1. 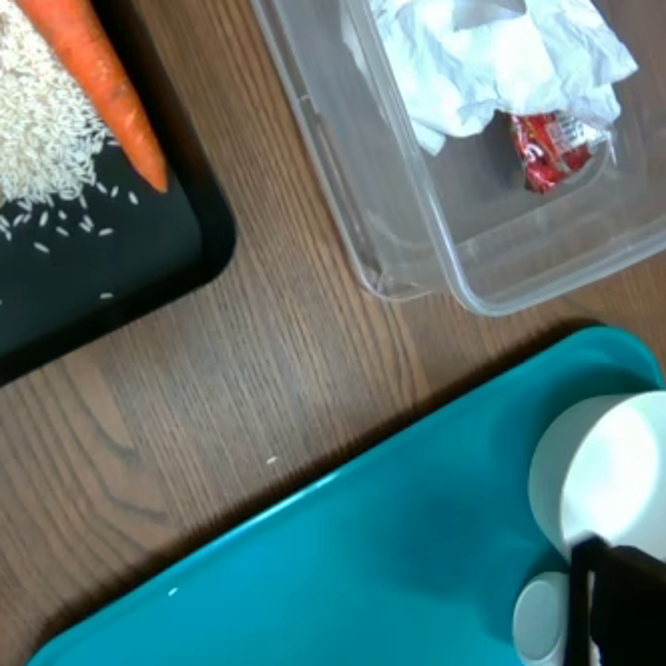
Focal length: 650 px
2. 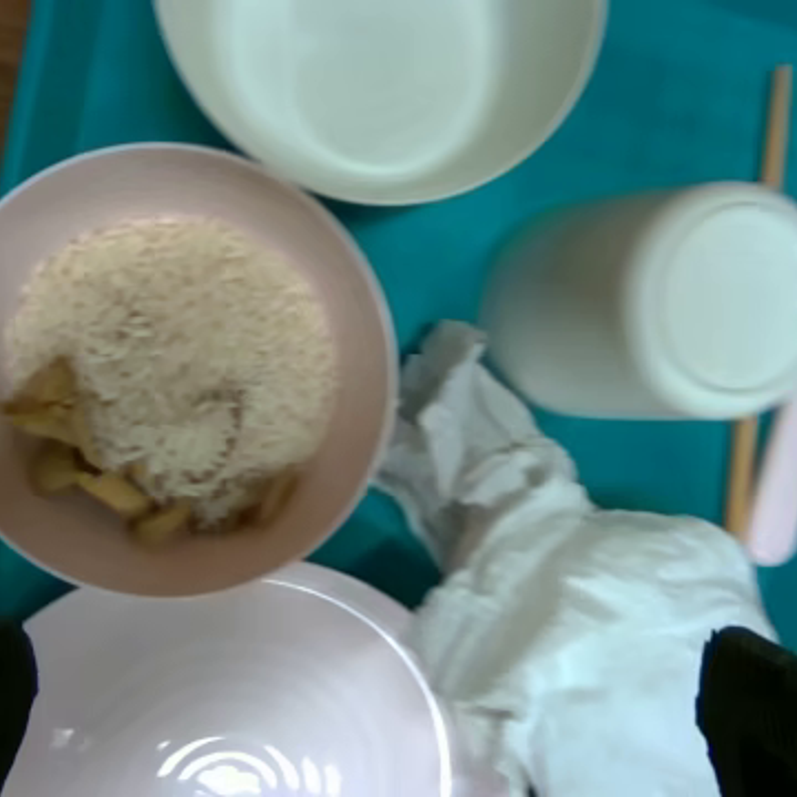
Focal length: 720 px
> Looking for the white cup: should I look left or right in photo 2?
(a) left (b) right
b
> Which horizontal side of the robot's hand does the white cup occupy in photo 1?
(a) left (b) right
b
